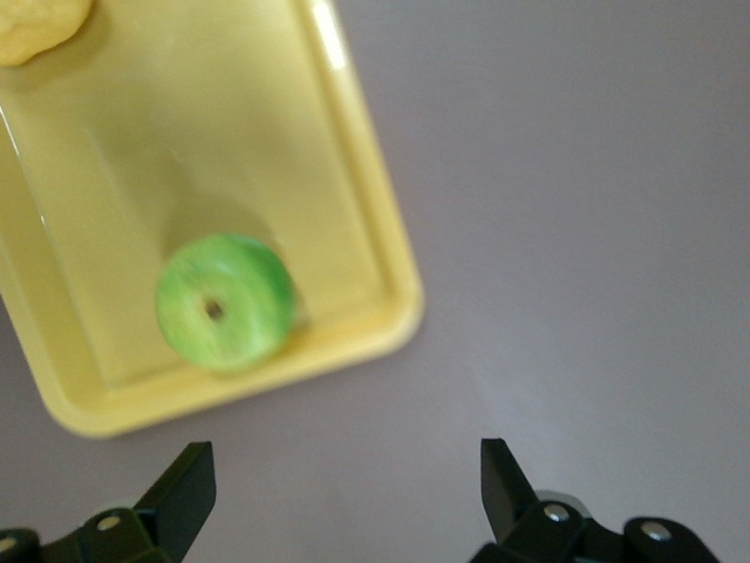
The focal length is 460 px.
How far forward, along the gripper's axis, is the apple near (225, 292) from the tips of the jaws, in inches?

Still 3.7 in.

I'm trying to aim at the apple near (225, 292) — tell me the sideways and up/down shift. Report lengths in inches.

Move the gripper 2.9 in to the left and 1.7 in up.

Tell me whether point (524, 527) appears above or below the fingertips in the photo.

In the photo, point (524, 527) is below the fingertips.

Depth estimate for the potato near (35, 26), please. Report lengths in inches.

Around 10.9 in.

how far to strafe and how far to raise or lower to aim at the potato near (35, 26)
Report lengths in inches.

Roughly 7.8 in to the left and 8.0 in up.

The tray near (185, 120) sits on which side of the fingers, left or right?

Hmm, left.

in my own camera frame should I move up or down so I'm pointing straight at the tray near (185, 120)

Move up in the image.

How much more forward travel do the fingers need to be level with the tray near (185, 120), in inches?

6.4 in or so.

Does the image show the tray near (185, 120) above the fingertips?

Yes.

